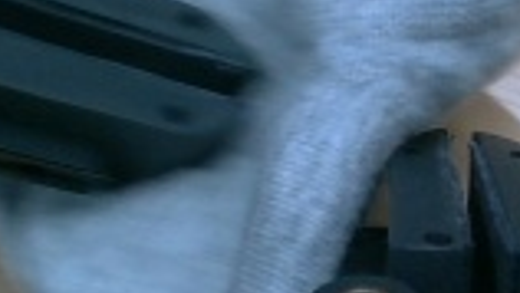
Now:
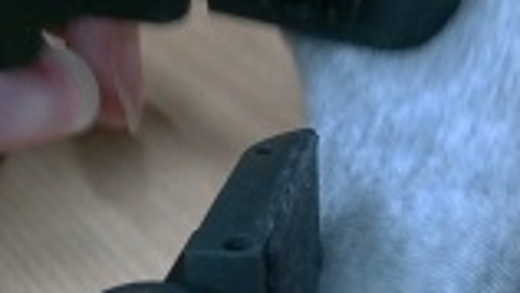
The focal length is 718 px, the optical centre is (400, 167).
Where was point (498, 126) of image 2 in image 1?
moved
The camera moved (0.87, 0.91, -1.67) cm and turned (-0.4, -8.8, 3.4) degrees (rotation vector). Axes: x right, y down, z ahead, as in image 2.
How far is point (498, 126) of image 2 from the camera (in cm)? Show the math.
Same point in image 1: it moved, so can't triangulate
Estimated depth: about 10.7 cm
